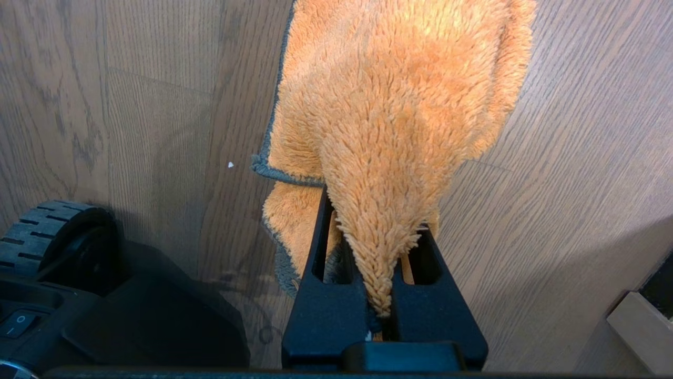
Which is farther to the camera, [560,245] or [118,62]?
[560,245]

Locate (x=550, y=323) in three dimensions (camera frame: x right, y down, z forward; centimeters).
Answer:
(33.8, 21.0, 51.2)

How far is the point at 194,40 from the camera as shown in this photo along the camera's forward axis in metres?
0.369

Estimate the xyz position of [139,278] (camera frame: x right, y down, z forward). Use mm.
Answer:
(-254, 116, 435)

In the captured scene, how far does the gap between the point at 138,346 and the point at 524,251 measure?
1.581ft

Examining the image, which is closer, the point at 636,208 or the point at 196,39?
the point at 196,39

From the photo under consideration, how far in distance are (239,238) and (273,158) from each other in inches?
14.23

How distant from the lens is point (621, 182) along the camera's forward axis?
0.416 metres

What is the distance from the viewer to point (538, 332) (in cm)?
52.0

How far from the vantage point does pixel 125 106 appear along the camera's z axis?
403 millimetres

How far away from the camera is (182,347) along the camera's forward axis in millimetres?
383

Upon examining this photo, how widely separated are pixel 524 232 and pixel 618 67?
0.219m

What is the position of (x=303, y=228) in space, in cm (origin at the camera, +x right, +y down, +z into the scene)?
(-1.2, 1.5, 13.3)

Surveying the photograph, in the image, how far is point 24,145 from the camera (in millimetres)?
429

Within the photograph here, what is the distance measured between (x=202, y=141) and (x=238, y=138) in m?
0.046

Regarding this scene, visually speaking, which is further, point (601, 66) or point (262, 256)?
point (262, 256)

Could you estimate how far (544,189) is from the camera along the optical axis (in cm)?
42.3

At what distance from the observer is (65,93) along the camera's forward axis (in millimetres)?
401

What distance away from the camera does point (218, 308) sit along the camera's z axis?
1.711ft

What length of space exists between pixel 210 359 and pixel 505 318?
43.0cm

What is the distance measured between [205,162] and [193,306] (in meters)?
0.199
